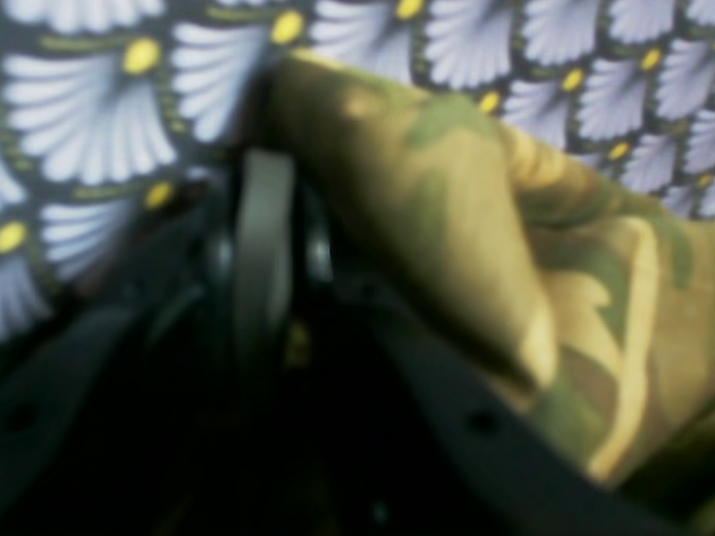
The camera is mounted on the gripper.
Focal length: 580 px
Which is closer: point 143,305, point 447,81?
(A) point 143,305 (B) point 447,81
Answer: (A)
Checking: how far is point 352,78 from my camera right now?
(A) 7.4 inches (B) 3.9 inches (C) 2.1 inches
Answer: (B)
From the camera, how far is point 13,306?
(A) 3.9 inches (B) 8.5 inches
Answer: (A)
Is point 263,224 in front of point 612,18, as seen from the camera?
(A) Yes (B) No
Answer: (A)
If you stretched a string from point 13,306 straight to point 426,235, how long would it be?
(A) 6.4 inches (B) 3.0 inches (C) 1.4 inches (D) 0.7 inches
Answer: (B)
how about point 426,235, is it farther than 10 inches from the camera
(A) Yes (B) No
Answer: (B)
